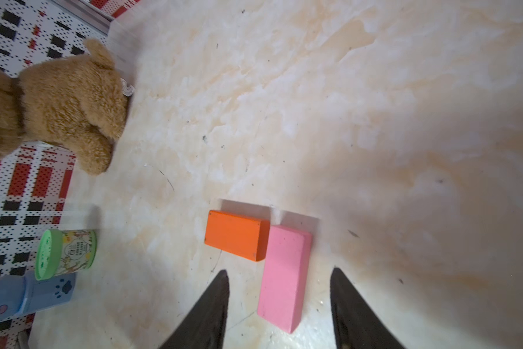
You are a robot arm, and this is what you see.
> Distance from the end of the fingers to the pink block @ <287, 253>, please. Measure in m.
About 0.043 meters.
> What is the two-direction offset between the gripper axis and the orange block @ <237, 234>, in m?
Left: 0.032 meters; down: 0.027 meters.
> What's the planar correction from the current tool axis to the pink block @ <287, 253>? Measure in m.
Right: 0.008 meters; down: 0.021 meters.
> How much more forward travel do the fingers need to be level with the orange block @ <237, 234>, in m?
About 0.060 meters.
